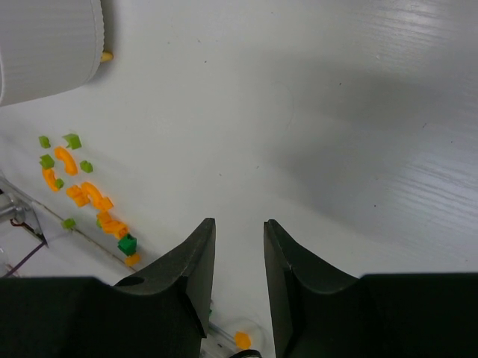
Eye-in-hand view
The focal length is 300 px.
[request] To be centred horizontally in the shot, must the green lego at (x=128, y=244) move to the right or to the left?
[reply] Right
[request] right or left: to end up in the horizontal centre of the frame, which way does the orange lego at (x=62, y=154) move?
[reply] Right
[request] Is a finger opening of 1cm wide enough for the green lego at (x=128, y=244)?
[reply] No
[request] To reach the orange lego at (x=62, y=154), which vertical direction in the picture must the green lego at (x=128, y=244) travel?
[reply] Up
